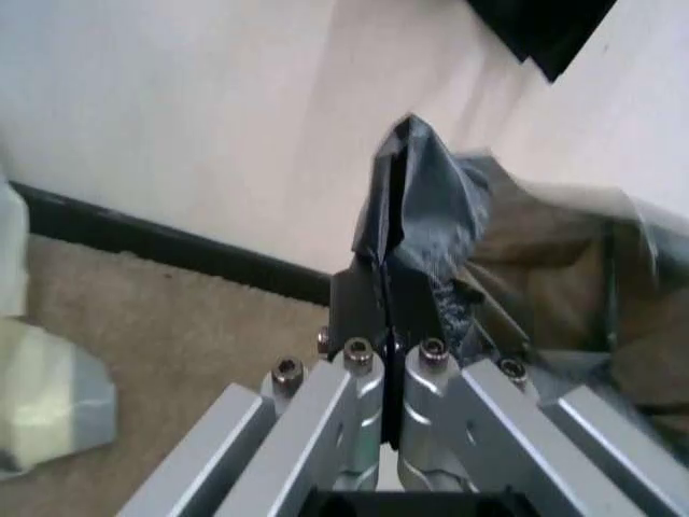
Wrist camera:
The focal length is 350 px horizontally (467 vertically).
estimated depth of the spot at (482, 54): 416 mm
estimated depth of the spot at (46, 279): 409 mm
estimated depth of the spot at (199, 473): 63 mm
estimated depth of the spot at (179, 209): 461 mm
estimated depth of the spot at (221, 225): 487 mm
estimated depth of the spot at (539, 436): 65 mm
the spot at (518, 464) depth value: 66 mm
